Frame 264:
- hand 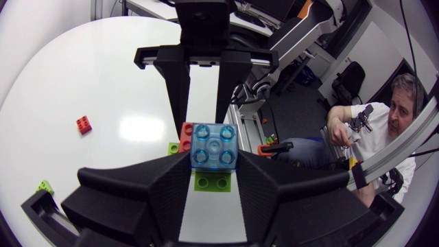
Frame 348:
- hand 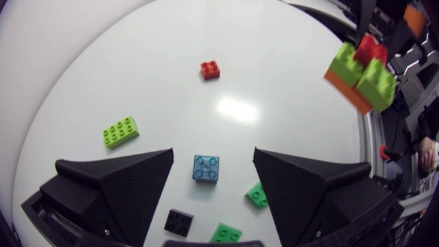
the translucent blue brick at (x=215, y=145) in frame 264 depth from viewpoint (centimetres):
10
